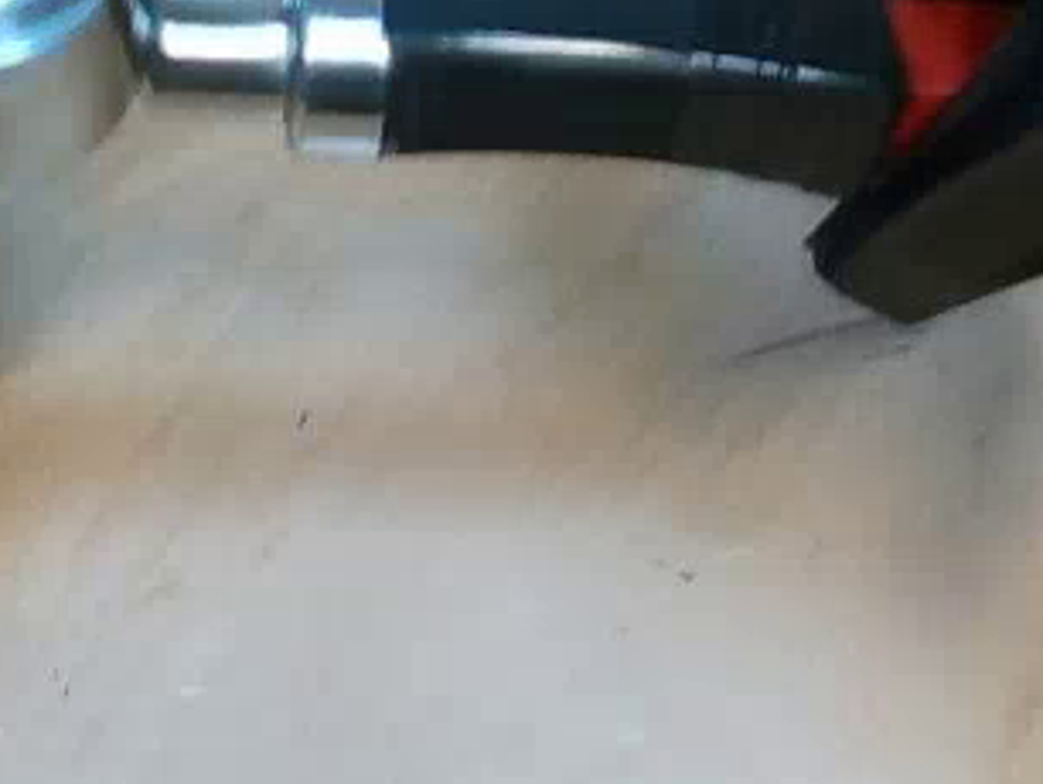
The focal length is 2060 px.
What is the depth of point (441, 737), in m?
0.33
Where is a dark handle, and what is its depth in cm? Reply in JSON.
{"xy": [761, 69], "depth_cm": 27.6}
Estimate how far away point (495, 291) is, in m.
0.39
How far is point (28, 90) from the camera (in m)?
0.26
